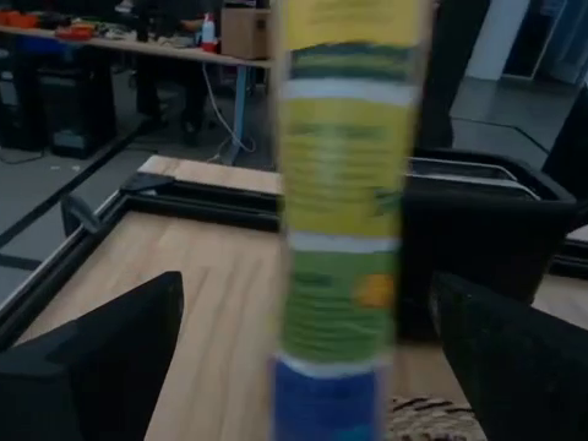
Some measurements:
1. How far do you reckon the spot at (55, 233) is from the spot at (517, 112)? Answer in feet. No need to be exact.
16 feet
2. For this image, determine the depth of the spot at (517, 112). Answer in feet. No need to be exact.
16 feet
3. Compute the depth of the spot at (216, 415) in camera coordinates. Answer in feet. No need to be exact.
1 foot
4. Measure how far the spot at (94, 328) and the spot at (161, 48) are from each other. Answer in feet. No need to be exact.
9 feet
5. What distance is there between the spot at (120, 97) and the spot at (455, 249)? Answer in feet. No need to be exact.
12 feet
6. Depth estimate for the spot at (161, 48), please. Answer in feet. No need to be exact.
8 feet
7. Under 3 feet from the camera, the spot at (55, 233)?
nope
